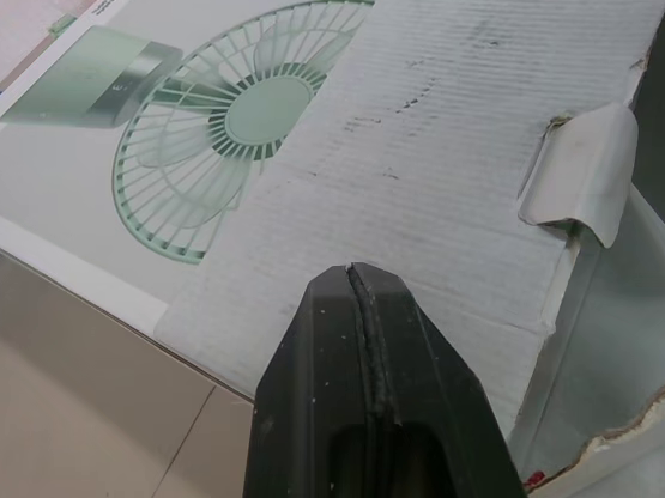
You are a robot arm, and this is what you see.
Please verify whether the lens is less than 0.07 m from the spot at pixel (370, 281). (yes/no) No.
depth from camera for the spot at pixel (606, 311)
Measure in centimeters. ~15.6 cm.
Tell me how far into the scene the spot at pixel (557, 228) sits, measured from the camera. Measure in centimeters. ~9.4 cm.
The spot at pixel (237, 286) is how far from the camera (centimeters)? ~10.9 cm.
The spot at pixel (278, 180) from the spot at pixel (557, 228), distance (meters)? ~0.068 m.
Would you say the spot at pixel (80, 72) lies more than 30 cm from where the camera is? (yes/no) No.
